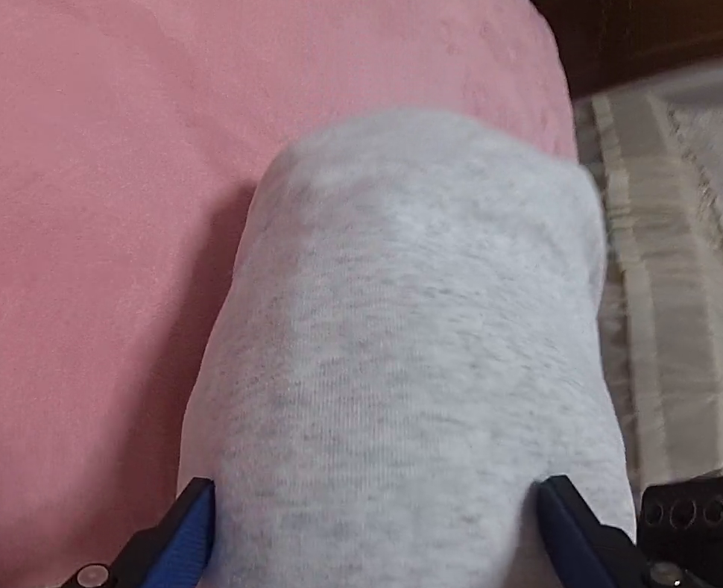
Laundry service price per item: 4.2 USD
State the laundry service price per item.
The laundry service price is 4.2 USD per item.
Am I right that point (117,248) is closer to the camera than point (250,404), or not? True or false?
false
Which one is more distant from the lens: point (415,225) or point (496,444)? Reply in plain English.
Point (415,225) is the farther one.
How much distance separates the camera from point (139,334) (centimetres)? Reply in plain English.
Its depth is about 18.5 centimetres.
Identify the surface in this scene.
a soft pink fabric surface
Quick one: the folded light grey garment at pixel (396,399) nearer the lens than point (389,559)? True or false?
false
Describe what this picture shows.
A bundle of light grey heathered fabric sits between the dark and blue jaws of a gripper over a soft pink surface, with beige striped material off to the right.
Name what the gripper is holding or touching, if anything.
light grey heathered fabric
